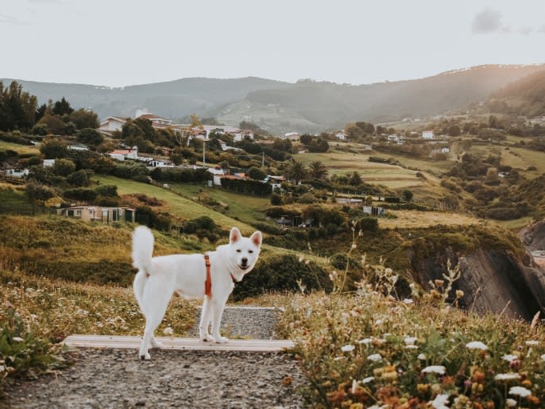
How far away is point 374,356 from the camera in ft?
13.0

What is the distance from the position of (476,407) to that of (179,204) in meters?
58.1

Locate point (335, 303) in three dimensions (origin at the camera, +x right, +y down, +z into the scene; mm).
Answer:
(731, 1147, 6026)

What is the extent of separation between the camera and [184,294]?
6.53 m

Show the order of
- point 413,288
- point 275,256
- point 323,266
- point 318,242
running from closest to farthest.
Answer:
point 413,288 → point 275,256 → point 323,266 → point 318,242

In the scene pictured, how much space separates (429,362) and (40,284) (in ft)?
42.8

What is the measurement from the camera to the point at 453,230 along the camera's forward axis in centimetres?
6433

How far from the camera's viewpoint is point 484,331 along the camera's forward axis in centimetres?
477

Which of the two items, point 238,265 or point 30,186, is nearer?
point 238,265

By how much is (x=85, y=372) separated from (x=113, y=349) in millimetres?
926

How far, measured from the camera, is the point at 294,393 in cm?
493

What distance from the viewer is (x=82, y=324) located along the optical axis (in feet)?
28.8

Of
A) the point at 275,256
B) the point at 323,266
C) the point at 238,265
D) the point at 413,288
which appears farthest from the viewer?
the point at 323,266

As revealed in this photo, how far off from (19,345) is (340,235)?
191ft

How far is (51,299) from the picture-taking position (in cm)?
1126

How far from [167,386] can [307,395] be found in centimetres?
148

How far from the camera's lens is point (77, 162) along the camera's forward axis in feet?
230

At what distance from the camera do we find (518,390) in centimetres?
328

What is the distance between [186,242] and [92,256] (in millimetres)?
13421

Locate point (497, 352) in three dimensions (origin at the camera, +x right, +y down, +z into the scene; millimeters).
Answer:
(1829, 1205, 4209)

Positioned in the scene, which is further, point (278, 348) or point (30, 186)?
point (30, 186)

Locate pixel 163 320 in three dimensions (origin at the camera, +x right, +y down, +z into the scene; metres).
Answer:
(-2.42, 2.58, 11.68)

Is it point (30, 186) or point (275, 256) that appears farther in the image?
point (30, 186)
